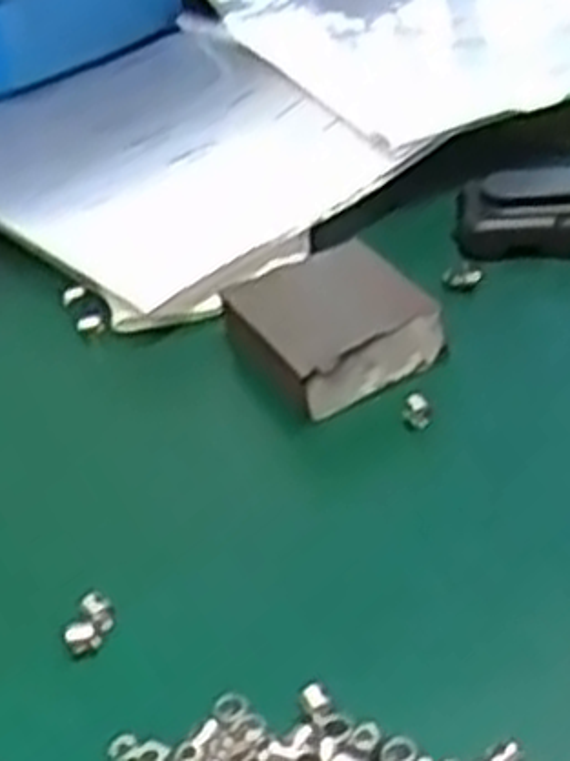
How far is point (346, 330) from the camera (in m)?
0.578
